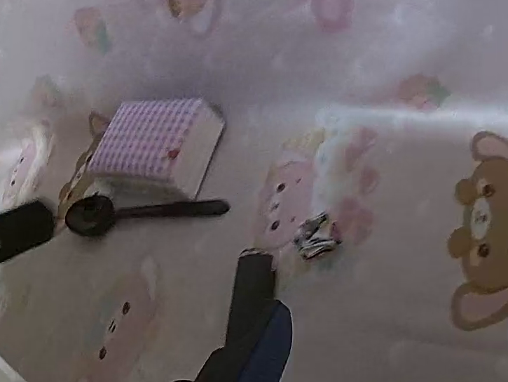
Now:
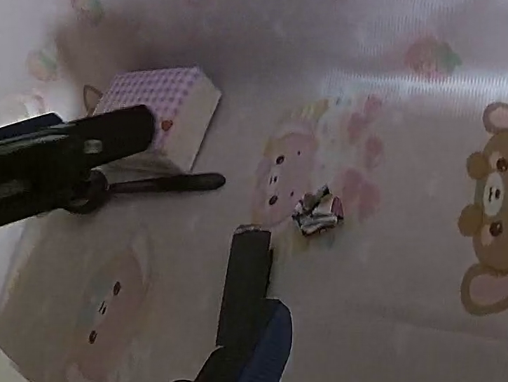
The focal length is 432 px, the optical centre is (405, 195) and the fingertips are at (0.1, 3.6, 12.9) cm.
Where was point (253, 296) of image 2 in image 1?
[256, 311]
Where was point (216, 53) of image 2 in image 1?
[219, 85]
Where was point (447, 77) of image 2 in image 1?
[437, 108]
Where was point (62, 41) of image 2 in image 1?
[70, 70]
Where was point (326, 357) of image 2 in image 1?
[326, 370]
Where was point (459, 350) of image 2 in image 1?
[450, 362]
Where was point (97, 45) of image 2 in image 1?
[104, 75]
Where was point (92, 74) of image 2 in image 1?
[98, 103]
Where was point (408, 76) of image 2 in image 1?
[401, 107]
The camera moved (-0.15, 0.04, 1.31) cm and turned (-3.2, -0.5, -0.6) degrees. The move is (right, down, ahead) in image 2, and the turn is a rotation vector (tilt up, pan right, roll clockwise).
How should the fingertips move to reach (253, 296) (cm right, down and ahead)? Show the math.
In image 1: (256, 311)
Lens distortion: too large to triangulate
Depth by eye ≈ 15.5 cm
Right of the camera ≈ -5.8 cm
Down from the camera ≈ 3.9 cm
From the fingertips = (right, down, depth) - fingertips = (-5.8, 3.9, 15.5) - (0.1, 3.6, 12.9) = (-5.9, 0.3, 2.6) cm
Between the fingers? no
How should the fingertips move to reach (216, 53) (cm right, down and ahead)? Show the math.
In image 1: (219, 85)
Lens distortion: too large to triangulate
Depth by eye ≈ 20.6 cm
Right of the camera ≈ -10.1 cm
Down from the camera ≈ -7.6 cm
From the fingertips = (right, down, depth) - fingertips = (-10.1, -7.6, 20.6) - (0.1, 3.6, 12.9) = (-10.2, -11.2, 7.7) cm
Between the fingers? no
